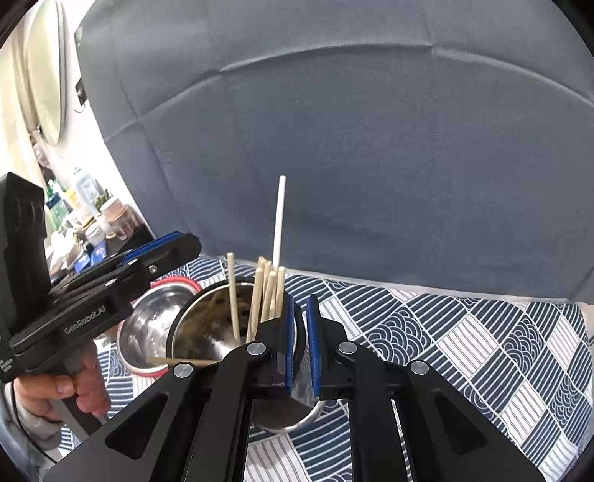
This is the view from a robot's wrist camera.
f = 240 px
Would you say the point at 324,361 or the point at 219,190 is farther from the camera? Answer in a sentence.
Given the point at 324,361 and the point at 219,190, the farther one from the lens is the point at 219,190.
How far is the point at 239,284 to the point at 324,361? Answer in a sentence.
The straight-line distance between the point at 239,284 and the point at 324,361 is 128 millimetres.
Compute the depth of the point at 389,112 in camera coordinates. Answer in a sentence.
In this image, the depth of the point at 389,112 is roughly 180 millimetres.
